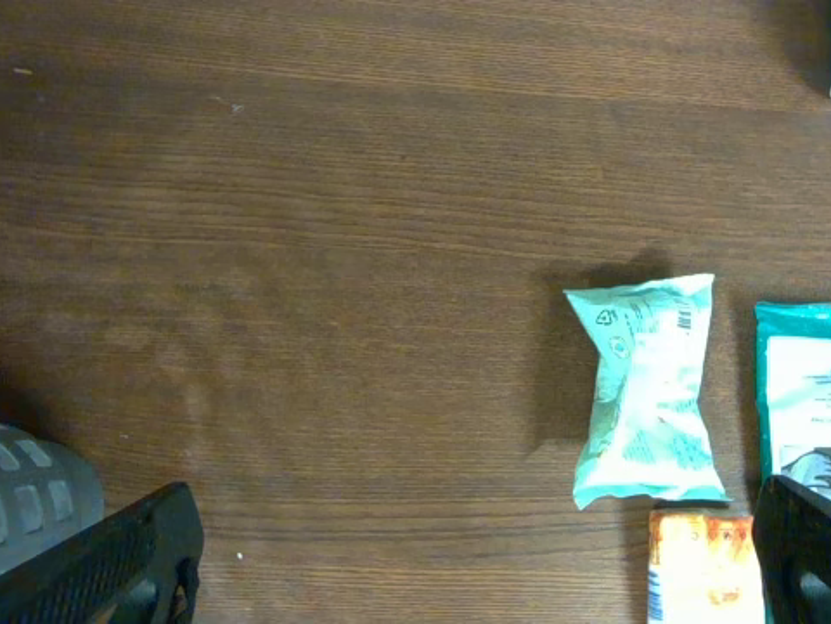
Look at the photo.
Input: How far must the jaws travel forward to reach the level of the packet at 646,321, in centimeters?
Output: That'd be 19.0 cm.
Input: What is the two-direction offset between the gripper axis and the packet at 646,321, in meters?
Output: Aligning the claw with the packet at 646,321 in the gripper's own frame takes 0.086 m right and 0.060 m down.
